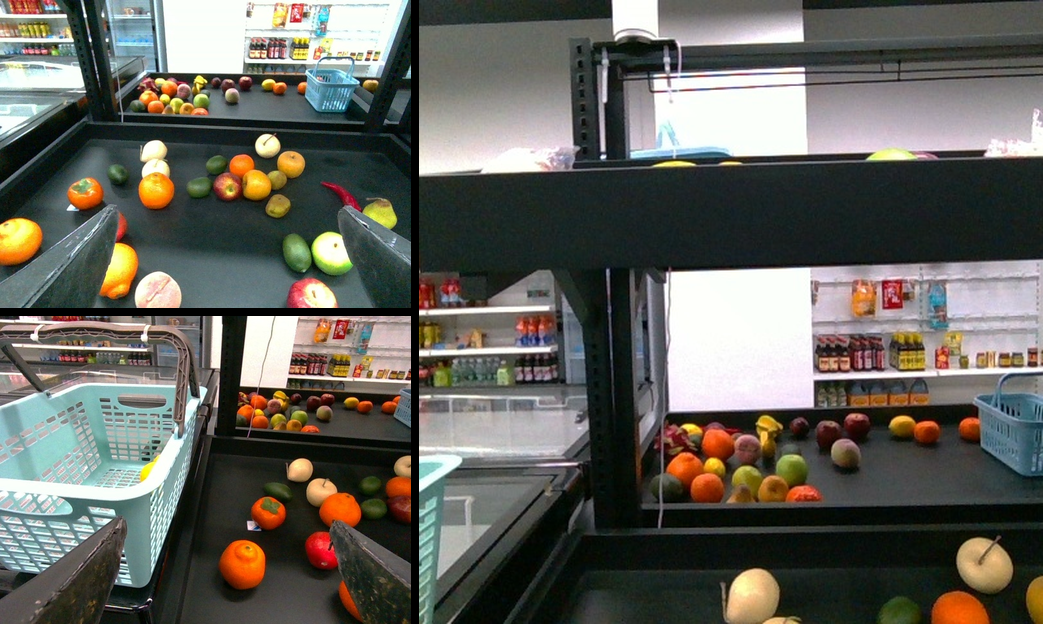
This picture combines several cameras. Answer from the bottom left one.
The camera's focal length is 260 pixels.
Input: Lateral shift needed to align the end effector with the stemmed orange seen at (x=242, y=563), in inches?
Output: right 2.4
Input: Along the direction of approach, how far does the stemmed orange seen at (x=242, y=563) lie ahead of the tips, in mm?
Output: 254
